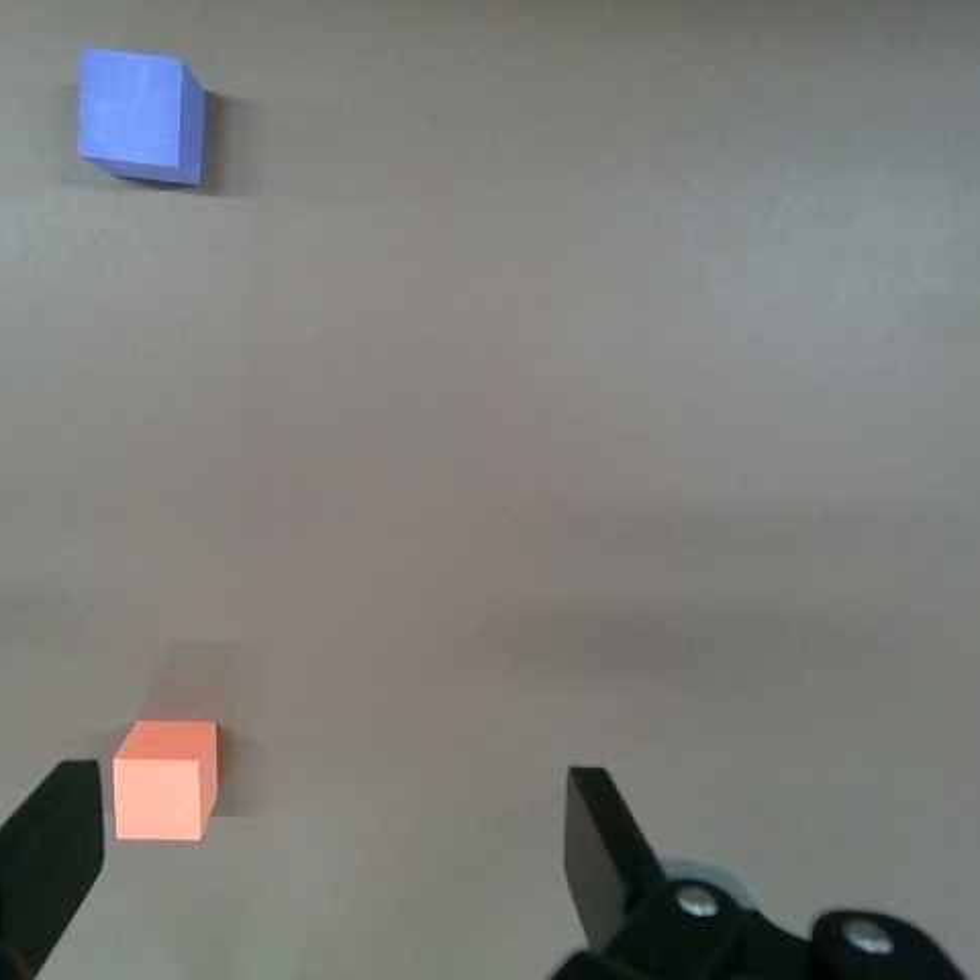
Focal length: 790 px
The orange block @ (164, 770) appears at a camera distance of 550 mm.
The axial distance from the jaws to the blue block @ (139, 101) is 330 mm.
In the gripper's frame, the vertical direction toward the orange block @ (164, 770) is down.
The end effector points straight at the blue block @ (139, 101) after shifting 135 mm to the left and 254 mm up.
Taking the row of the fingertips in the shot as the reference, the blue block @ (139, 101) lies above it.
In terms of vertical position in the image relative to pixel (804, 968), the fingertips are further up.
